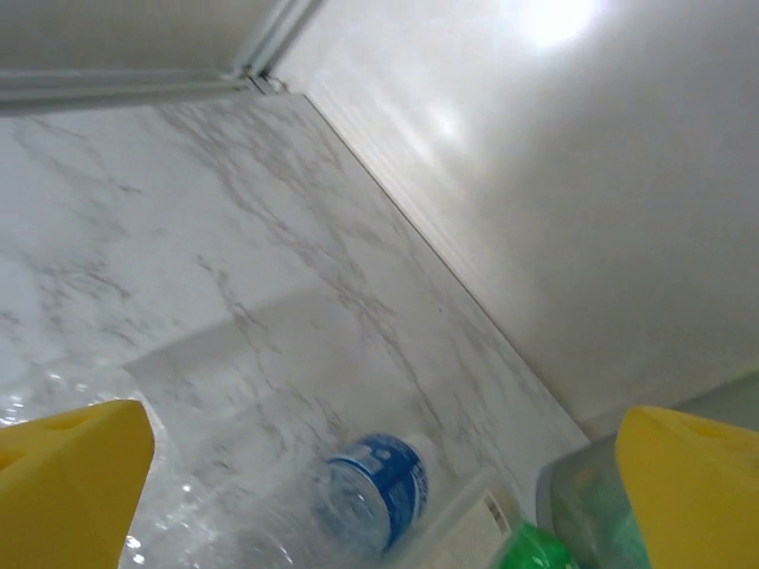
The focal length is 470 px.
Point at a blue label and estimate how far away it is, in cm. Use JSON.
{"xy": [394, 467], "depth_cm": 28.5}
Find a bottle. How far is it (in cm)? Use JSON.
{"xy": [338, 518], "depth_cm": 28.2}
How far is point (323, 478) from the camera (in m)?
0.29
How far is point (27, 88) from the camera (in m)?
0.34
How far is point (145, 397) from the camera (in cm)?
26.8
